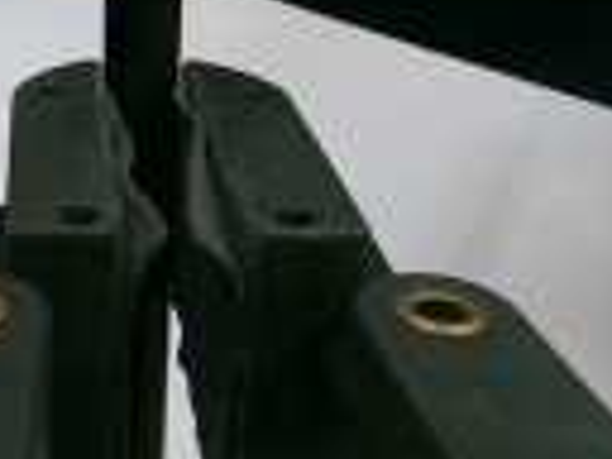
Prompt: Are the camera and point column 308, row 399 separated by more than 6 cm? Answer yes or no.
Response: yes

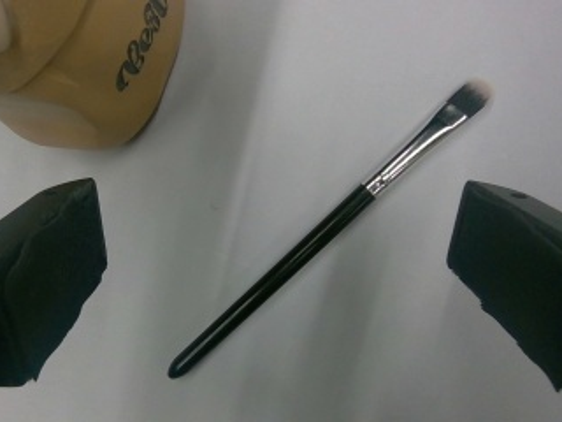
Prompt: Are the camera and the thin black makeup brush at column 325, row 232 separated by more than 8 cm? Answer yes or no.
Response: yes

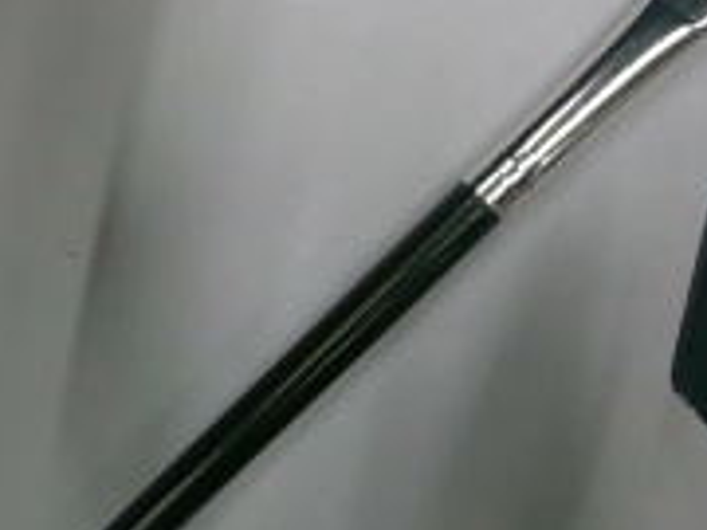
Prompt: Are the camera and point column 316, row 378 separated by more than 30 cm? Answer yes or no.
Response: no

